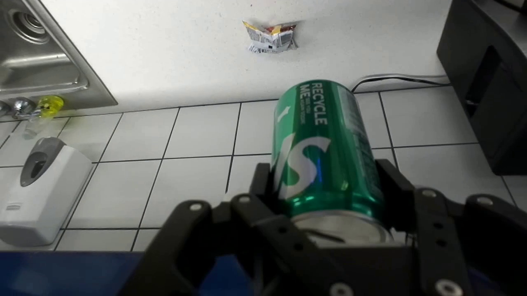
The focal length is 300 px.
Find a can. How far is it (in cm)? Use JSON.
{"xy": [326, 187], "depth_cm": 12.7}
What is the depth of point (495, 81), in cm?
51.0
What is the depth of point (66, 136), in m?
0.973
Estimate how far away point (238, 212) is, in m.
0.114
